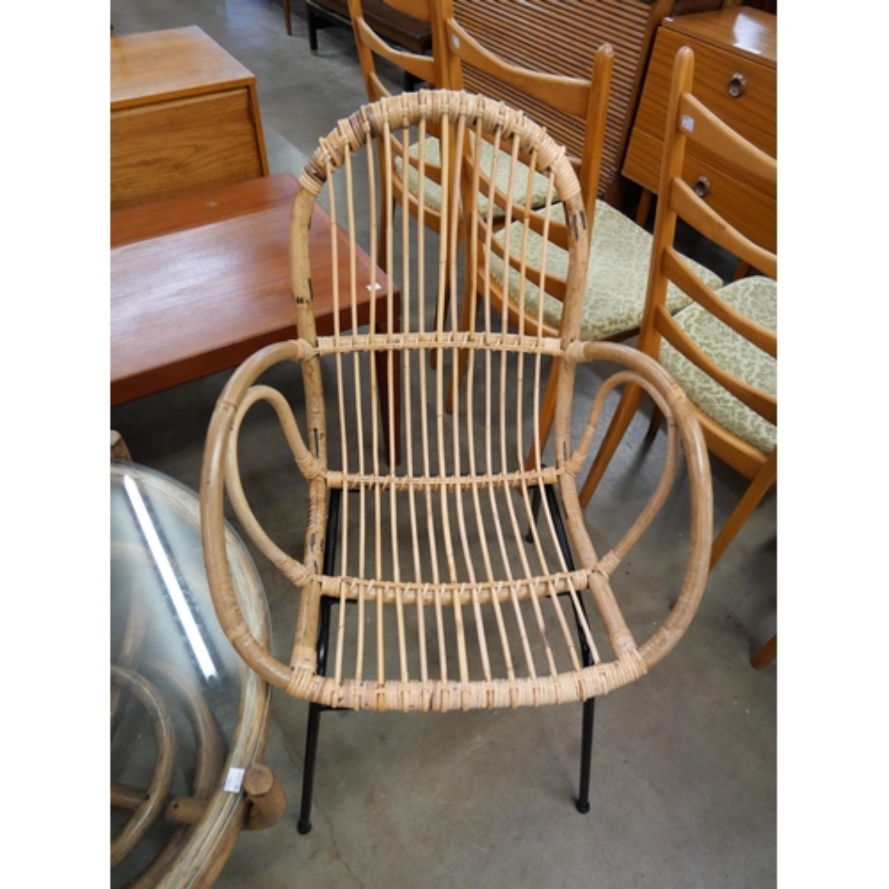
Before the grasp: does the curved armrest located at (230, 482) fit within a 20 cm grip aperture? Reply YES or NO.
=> YES
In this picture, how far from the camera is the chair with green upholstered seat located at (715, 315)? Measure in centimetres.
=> 123.7
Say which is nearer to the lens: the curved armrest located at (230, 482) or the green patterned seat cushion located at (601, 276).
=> curved armrest
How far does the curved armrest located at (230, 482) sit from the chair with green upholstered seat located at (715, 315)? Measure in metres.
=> 0.699
